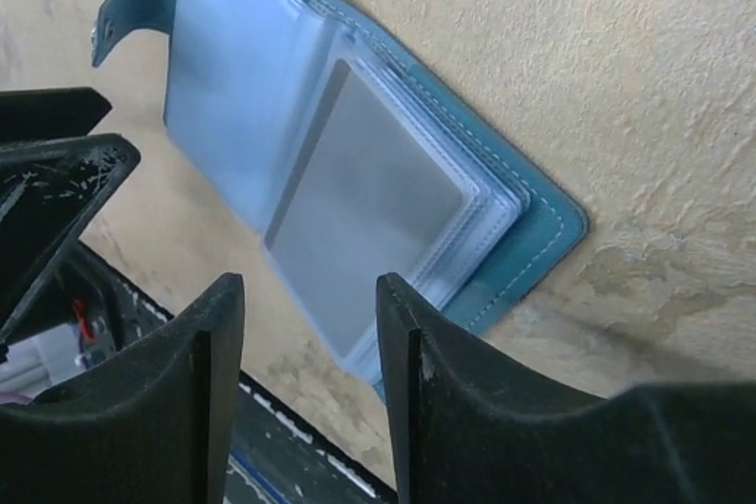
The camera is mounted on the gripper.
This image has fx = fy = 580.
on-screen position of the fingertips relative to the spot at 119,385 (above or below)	above
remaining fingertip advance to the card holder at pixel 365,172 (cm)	3.0
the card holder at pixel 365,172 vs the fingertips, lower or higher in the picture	higher
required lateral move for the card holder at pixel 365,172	right
